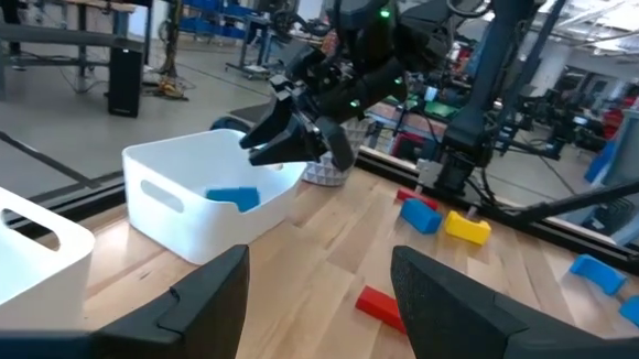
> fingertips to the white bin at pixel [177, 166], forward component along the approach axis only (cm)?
32.7
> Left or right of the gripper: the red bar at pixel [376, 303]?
right
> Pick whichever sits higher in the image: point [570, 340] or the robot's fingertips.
The robot's fingertips
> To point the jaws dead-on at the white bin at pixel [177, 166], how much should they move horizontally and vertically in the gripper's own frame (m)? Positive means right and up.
(-0.154, -0.053)
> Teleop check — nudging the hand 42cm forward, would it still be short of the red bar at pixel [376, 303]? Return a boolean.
False
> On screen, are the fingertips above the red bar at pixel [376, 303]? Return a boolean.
True
